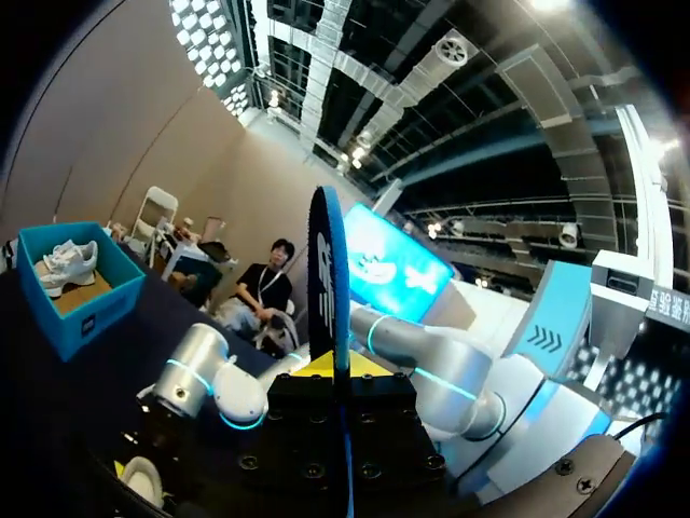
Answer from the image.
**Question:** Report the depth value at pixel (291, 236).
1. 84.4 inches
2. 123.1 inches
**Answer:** 1

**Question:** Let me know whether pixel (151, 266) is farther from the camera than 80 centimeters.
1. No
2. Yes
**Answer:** 2

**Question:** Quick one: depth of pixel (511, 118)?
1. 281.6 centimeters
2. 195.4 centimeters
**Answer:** 1

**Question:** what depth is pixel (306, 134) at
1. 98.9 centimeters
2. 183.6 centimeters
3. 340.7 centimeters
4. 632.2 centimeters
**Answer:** 4

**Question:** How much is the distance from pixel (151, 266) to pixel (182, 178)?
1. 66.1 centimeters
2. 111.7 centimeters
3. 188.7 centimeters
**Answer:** 2

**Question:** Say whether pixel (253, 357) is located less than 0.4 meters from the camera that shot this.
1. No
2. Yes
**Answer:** 1

